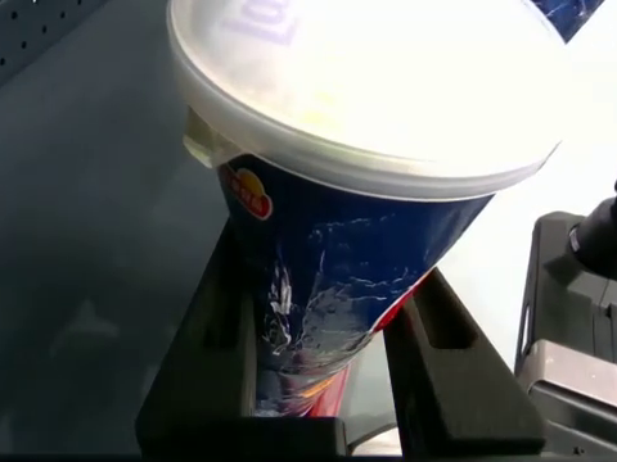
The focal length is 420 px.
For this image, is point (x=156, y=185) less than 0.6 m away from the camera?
Yep.
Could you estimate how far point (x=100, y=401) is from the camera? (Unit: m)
Somewhere near 0.21 m.
